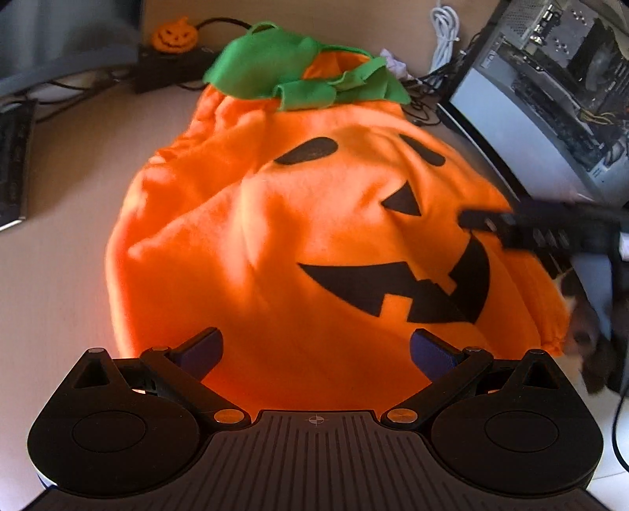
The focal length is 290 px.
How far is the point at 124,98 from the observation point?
243 mm

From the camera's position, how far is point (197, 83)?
0.938ft

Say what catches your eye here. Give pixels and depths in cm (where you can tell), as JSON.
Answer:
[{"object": "pale tabletop", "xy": [70, 244], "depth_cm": 15.5}, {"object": "orange pumpkin costume", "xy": [314, 235]}]

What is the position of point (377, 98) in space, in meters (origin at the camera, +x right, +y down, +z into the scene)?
(0.070, -0.183, 0.289)

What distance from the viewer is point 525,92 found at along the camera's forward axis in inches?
15.00

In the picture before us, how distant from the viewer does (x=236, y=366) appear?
0.427 ft

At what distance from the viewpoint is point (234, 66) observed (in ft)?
0.64

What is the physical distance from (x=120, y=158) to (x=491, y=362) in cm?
28.5

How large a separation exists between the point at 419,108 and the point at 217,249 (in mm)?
428

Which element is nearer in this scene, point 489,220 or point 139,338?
point 139,338

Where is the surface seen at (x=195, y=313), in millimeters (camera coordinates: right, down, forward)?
(-58, 25, 134)

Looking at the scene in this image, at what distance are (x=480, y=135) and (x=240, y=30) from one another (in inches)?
15.06

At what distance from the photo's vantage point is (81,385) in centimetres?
6.2

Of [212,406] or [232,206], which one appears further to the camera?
[232,206]

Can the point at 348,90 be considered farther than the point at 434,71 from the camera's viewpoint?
No

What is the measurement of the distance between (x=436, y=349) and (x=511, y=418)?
5.8cm

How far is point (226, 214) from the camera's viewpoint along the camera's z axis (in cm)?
16.3

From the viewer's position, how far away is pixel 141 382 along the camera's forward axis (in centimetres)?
8.2
